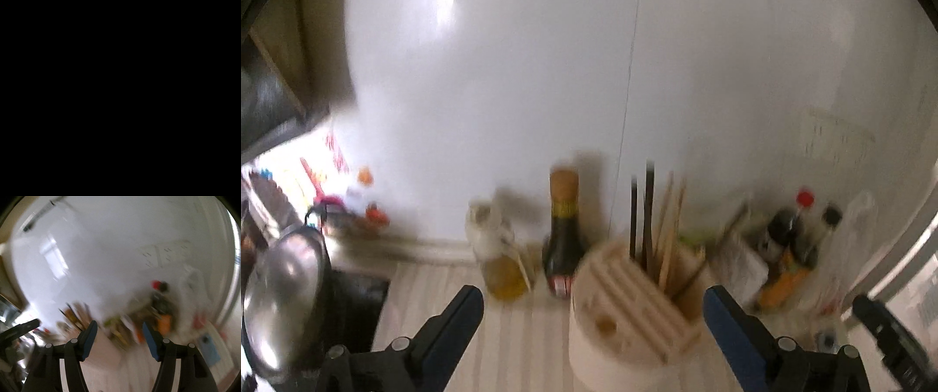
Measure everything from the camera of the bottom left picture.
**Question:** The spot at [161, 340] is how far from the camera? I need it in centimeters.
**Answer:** Roughly 7.4 cm from the viewpoint.

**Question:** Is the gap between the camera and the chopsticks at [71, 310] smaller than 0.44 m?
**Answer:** yes

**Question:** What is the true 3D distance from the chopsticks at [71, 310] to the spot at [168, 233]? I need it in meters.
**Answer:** Straight line: 0.460 m.

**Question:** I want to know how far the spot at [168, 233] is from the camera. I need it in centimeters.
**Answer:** It's about 21.6 cm away.

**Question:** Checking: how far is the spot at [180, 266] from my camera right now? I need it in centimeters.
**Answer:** It's 28.1 cm away.

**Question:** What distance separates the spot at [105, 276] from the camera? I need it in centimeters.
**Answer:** 29.9 cm.

